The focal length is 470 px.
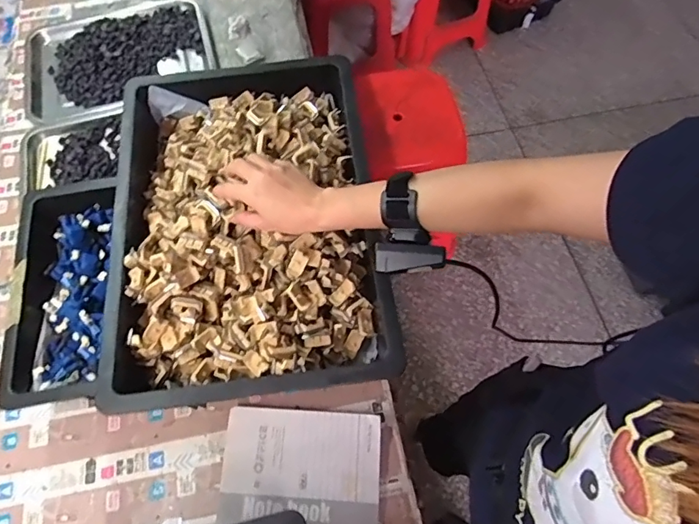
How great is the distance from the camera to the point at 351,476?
60.8cm

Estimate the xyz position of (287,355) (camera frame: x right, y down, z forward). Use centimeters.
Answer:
(-6.6, 9.8, 50.0)

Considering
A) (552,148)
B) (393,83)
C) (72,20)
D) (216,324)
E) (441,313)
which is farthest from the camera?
(552,148)

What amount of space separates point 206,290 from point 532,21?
2.218m

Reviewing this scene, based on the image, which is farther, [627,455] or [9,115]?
[9,115]

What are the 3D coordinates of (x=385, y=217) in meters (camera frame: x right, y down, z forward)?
(0.035, -0.043, 0.461)

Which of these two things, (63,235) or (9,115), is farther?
(9,115)

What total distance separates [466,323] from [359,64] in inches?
44.74

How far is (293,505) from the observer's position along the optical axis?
601 millimetres

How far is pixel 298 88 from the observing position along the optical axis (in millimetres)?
694

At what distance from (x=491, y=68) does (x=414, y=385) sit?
56.43 inches

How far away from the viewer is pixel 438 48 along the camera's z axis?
198.9 cm

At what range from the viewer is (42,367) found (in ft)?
1.998

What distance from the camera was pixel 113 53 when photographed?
36.54 inches

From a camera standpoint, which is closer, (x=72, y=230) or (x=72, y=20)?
(x=72, y=230)

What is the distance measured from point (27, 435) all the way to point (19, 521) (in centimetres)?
10.4

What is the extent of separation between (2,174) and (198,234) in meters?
0.536

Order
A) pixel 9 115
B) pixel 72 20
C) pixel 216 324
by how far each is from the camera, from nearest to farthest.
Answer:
1. pixel 216 324
2. pixel 9 115
3. pixel 72 20

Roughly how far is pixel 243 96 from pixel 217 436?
1.572ft

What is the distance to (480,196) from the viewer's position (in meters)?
0.414

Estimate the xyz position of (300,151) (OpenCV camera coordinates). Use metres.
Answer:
(-0.062, -0.139, 0.586)

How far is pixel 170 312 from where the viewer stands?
0.538 metres

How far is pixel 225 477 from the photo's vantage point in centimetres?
61.7
